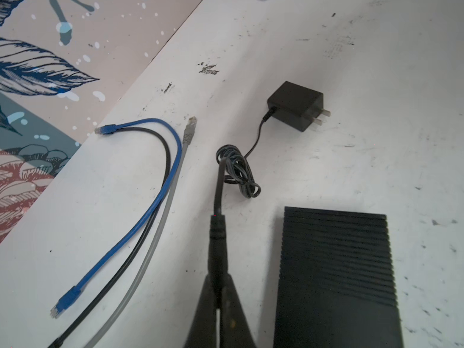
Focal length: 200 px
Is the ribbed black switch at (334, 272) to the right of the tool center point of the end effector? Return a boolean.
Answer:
true
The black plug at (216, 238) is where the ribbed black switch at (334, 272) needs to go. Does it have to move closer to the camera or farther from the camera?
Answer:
closer
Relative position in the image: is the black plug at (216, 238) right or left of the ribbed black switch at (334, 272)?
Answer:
left
